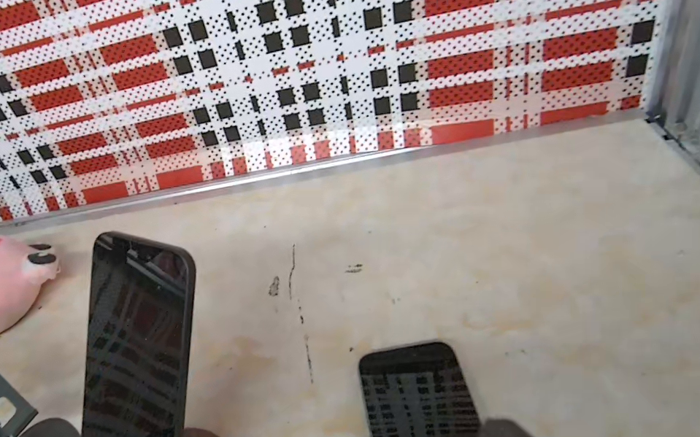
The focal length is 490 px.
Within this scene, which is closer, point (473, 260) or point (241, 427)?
point (241, 427)

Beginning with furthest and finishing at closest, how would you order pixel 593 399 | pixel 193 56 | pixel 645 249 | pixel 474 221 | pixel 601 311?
pixel 193 56, pixel 474 221, pixel 645 249, pixel 601 311, pixel 593 399

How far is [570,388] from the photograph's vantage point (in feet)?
1.224

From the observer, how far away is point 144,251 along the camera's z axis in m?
0.256

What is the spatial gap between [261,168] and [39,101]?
0.294 m

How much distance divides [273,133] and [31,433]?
400mm

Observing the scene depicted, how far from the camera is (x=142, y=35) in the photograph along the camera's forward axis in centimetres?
50.8

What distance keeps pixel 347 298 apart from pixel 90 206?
16.29 inches

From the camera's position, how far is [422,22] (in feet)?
1.769

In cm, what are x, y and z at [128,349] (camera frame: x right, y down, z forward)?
(-12.7, 7.1, 26.5)

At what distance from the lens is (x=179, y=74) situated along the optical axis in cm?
54.5

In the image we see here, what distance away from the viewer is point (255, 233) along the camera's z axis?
51.6 cm

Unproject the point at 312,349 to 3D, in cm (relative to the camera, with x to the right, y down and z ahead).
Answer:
(-3.3, 9.9, 41.0)

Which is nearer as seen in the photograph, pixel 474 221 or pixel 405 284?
pixel 405 284

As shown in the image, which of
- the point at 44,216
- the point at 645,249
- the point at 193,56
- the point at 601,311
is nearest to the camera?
the point at 601,311

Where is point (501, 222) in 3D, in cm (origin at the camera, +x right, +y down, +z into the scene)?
(12.9, 0.2, 48.5)

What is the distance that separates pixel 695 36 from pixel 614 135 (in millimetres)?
105

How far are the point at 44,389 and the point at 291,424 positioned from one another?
23.5 cm

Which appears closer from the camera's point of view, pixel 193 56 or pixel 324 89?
pixel 193 56

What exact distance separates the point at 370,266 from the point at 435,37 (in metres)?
0.249

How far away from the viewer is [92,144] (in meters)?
0.590

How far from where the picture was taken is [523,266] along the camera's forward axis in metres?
0.449

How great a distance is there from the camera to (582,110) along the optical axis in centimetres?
60.5
